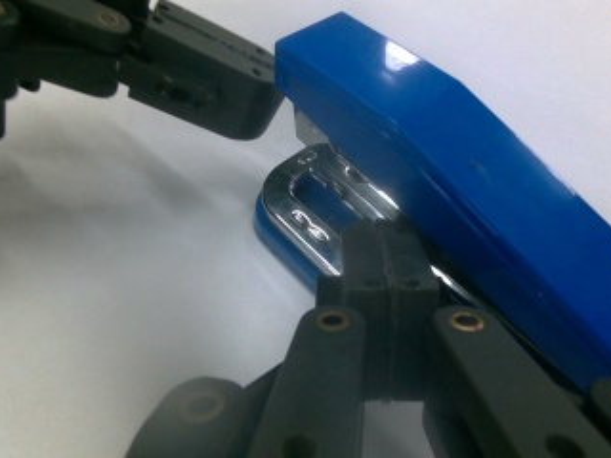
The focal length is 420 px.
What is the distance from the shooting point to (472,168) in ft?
0.260

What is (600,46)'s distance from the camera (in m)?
0.186

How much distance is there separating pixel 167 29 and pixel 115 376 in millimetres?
91

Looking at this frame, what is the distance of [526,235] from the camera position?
7.6 centimetres

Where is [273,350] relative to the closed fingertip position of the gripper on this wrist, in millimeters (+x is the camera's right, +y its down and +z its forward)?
(-26, 27, 3)

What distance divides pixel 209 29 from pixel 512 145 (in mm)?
84

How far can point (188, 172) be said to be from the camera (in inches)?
6.22

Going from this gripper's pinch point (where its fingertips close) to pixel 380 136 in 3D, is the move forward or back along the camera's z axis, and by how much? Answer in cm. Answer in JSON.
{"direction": "back", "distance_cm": 2.6}

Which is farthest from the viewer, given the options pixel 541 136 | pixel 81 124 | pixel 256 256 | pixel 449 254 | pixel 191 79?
pixel 81 124

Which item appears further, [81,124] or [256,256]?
[81,124]

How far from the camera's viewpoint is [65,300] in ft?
0.426

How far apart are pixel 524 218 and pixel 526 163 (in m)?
0.012

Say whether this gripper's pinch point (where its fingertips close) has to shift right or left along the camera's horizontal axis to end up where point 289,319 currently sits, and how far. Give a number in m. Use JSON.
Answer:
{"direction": "left", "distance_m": 0.022}

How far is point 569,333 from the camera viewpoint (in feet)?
0.236

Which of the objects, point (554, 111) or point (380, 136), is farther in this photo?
point (554, 111)

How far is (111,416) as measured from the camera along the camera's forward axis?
4.26 inches

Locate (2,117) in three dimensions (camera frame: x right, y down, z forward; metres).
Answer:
(-0.077, -0.028, 0.111)

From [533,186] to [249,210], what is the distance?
0.092 meters

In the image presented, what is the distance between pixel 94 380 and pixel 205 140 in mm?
94

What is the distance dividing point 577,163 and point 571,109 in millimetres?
32

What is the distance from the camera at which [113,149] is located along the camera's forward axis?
0.169 m

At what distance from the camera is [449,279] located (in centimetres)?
8.7

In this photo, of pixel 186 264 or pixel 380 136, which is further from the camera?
pixel 186 264

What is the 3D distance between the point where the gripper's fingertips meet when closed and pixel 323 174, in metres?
0.026

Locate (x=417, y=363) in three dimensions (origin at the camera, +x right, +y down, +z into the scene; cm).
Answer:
(1.9, 2.3, 6.9)

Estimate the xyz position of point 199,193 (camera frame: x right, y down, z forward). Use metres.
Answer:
(-0.037, -0.013, 0.151)

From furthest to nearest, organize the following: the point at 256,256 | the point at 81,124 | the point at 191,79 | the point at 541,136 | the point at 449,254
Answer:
the point at 81,124 → the point at 541,136 → the point at 256,256 → the point at 191,79 → the point at 449,254
